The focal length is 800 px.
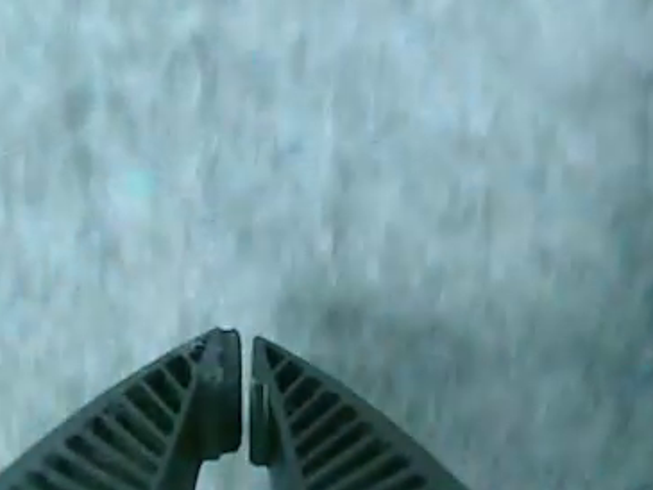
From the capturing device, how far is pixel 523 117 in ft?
0.527

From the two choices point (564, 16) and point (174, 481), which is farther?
point (564, 16)

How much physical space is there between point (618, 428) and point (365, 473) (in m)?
0.069

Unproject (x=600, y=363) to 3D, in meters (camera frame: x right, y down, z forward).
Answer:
(0.050, 0.022, 0.151)

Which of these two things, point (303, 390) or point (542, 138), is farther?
point (542, 138)

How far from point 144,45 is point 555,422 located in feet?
0.352

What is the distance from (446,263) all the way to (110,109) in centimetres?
7.2

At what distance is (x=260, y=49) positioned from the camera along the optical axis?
0.161 metres

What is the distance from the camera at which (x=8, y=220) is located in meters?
0.152

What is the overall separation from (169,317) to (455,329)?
54 millimetres

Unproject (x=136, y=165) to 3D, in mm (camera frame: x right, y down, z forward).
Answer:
(-37, -16, 156)

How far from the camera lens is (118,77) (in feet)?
0.522

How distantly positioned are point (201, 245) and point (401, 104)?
49mm

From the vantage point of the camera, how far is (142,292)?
151 millimetres

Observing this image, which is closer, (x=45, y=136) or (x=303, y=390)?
(x=303, y=390)

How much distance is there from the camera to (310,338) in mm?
150

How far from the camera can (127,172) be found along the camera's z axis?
0.155 metres

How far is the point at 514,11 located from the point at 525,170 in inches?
1.33

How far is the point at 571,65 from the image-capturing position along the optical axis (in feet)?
0.535

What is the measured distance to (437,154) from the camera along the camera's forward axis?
0.158 m

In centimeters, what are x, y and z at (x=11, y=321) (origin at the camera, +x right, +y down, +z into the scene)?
(-5.9, 1.4, 14.9)
